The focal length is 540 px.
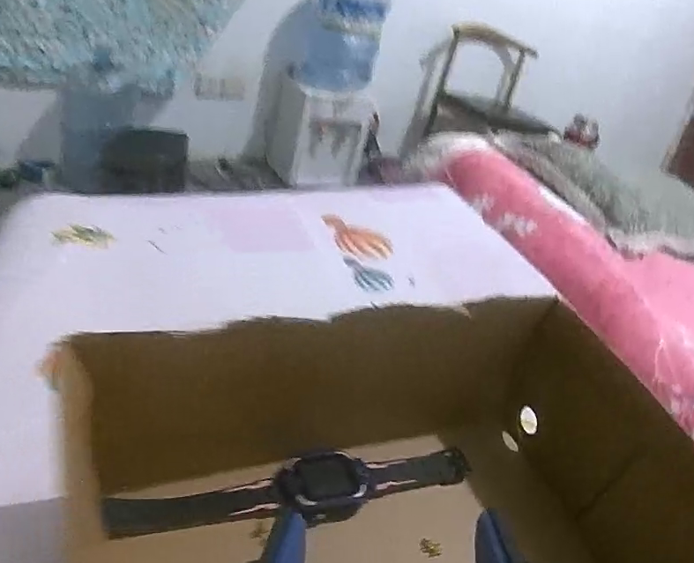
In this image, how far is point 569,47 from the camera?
2094 mm

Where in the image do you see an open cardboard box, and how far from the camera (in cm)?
[630, 418], 27.5 cm

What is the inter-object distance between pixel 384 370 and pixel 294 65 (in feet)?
5.717

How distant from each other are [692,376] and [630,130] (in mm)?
2486

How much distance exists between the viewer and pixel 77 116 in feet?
5.111

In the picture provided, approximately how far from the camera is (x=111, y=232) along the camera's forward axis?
1.689ft

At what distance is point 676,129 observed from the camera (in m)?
2.553

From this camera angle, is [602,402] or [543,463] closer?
[602,402]

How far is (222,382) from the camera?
26.4cm

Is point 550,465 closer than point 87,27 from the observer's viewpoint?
Yes

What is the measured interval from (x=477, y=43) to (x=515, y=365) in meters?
1.957

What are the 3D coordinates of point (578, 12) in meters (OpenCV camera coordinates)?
(0.954, -1.226, 2.010)

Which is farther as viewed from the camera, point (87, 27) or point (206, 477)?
point (87, 27)

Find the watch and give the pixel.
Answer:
[313, 483]

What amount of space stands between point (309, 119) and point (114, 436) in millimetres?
1626

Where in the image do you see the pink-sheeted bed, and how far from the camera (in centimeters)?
[665, 319], 52.7 centimeters

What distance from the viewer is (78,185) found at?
1.634 m

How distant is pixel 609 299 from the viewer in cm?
53.7

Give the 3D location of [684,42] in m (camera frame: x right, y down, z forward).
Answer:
(1.672, -1.349, 2.231)

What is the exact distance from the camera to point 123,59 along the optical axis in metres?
1.607
